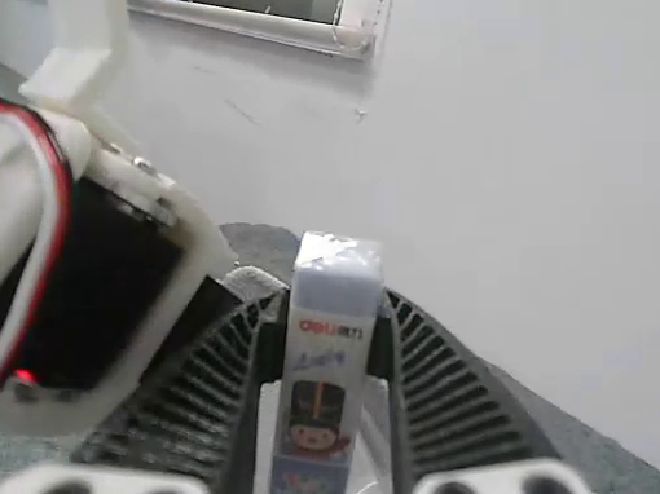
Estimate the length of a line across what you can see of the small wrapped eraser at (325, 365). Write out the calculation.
Actual span ≈ 1.7 cm
Edge pixels: (285, 361), (367, 371)
Span in pixels = sqrt((367 - 285)^2 + (371 - 361)^2) = 83 px
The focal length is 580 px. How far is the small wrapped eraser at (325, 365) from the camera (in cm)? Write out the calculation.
Depth = focal length * actual span / span in pixels = 580 * 1.7 / 83 = 11.9 cm
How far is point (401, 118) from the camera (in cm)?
65.7
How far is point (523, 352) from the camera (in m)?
0.537
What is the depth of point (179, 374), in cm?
9.4
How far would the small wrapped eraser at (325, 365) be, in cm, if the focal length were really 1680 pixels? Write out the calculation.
Depth = focal length * actual span / span in pixels = 1680 * 1.7 / 83 = 34.4 cm
